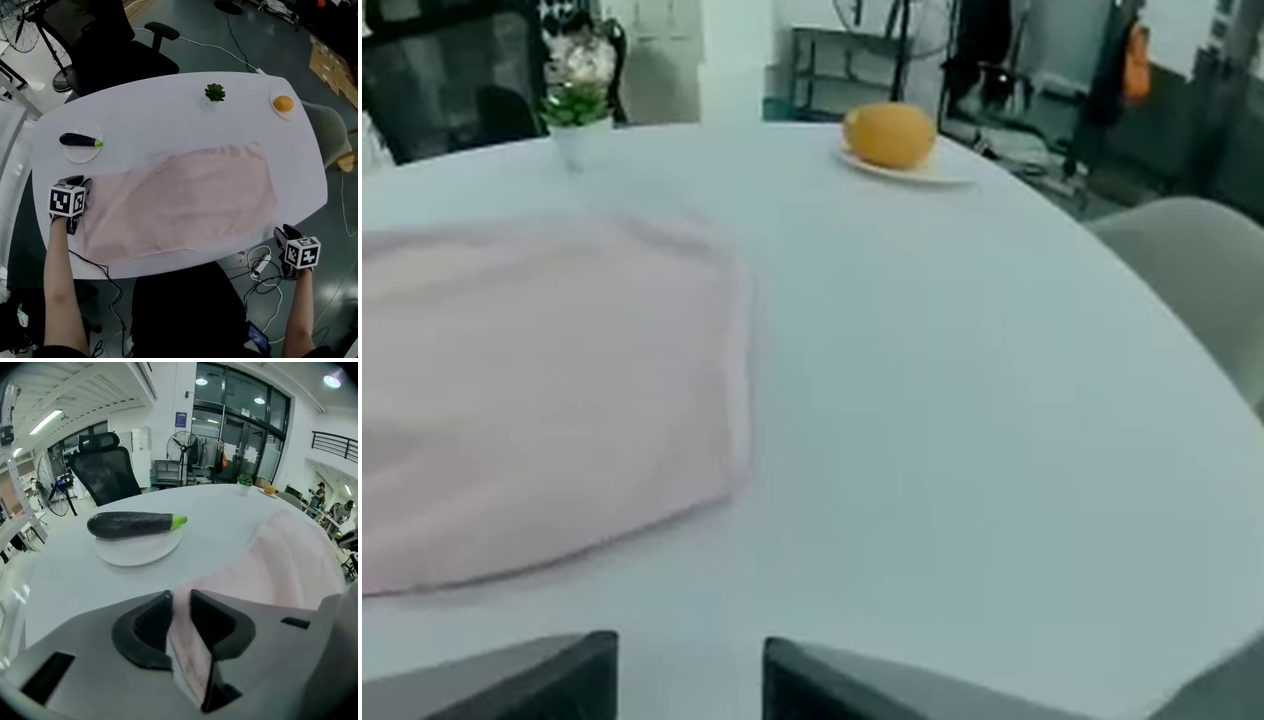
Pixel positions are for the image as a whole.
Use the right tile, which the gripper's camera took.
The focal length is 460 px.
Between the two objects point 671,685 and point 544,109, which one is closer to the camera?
point 671,685

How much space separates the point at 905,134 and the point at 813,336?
0.30 metres

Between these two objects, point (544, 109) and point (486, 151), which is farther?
point (486, 151)

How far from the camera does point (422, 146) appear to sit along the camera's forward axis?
0.86 meters

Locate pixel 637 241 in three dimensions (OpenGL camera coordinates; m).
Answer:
(-0.122, 0.088, -0.315)

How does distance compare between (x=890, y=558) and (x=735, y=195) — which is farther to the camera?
(x=735, y=195)

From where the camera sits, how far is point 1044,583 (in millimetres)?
162

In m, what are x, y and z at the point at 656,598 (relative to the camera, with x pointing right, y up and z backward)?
(-0.049, -0.079, -0.134)

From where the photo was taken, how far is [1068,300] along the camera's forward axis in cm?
32.2

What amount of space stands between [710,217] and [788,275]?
0.338 ft

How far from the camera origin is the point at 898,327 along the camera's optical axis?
0.881 feet

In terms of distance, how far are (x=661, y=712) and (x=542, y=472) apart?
10.6 centimetres

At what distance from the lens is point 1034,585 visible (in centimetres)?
16.0

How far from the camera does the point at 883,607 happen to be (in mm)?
147

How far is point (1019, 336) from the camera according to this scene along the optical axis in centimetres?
27.8

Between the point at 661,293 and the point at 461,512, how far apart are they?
0.17 m

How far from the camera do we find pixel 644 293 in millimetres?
265

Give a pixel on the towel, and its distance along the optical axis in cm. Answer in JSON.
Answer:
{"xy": [406, 410], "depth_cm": 17.2}
